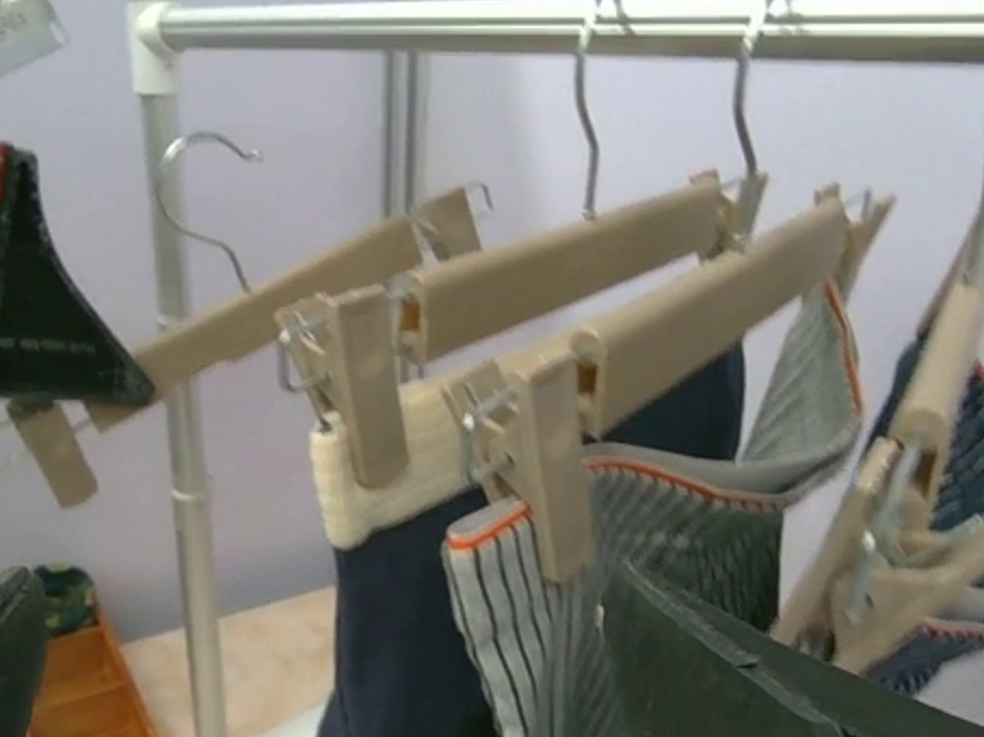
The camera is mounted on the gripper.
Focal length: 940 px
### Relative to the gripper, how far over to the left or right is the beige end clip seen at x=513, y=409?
4.1 centimetres to the right

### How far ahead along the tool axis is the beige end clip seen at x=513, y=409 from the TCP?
7.3 centimetres

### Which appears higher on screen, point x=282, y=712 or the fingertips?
the fingertips

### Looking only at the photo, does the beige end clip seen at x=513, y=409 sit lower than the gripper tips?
no

